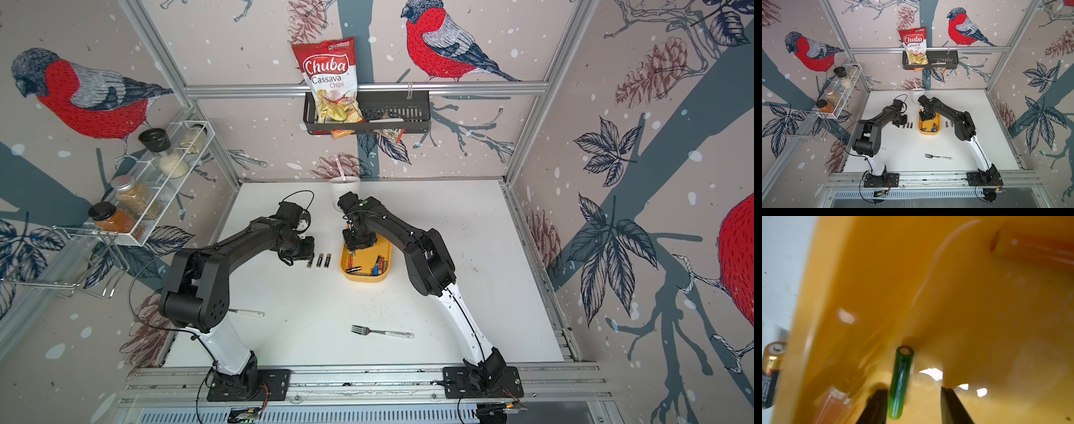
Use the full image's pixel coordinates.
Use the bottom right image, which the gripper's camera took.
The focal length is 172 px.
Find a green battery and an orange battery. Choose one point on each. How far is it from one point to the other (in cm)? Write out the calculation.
Green battery: at (901, 381), depth ≈ 10.0 cm
Orange battery: at (1050, 255), depth ≈ 7.2 cm
Difference in the image plane ≈ 9.0 cm
Depth difference = 10.0 - 7.2 = 2.8 cm
Straight-line distance = sqrt(difference in the image plane^2 + depth difference^2) = sqrt(9.0^2 + 2.8^2) = 9.4 cm
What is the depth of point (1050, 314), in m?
0.085
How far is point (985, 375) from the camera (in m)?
0.099
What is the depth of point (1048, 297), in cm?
8.3
